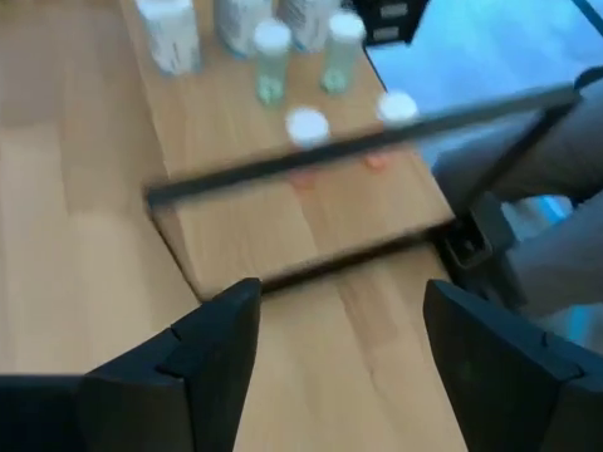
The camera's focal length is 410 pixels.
### Suppose a toss meant for the white cap at (307, 123) hit the white bottle at (165, 23) instead. Did it go wide to the left or right of the target, as seen by the camera?
left

### Which side edge of the image is the small pale greenish bottle at (346, 25) not nearer to than the white bottle at (165, 23), left or right?
left

